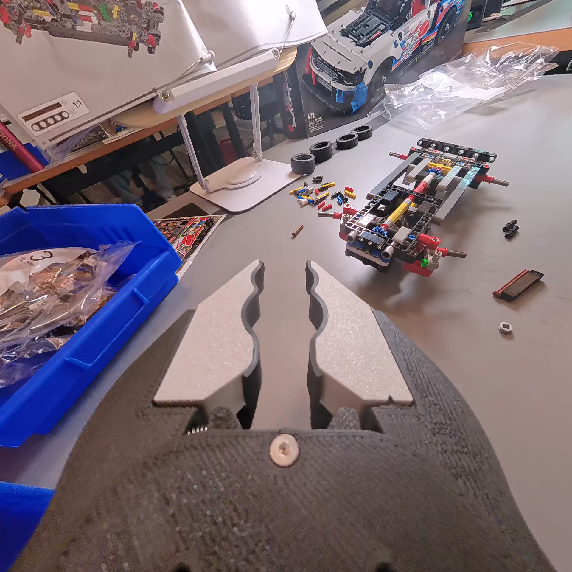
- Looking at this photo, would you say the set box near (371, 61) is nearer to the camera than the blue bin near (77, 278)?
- no
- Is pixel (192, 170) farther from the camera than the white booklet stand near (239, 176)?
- yes
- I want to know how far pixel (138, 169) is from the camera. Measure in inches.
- 68.4 in
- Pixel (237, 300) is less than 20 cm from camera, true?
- yes
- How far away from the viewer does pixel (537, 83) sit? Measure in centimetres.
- 46.4 cm
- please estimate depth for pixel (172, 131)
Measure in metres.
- 1.552 m
